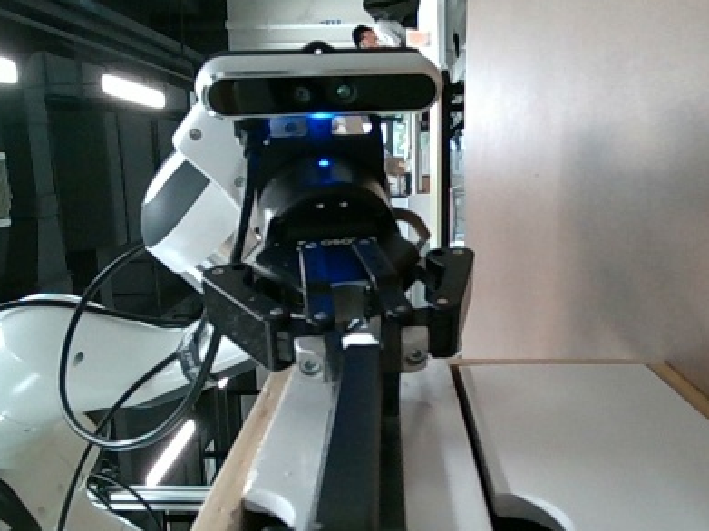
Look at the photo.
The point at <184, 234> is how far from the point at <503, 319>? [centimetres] 50.5 centimetres.
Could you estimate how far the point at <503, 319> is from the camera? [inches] 33.6 inches.
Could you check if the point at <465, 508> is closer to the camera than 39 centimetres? Yep.
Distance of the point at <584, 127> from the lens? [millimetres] 522 millimetres.
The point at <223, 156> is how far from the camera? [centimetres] 39.0 centimetres.
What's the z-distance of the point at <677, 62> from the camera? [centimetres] 35.5 centimetres.
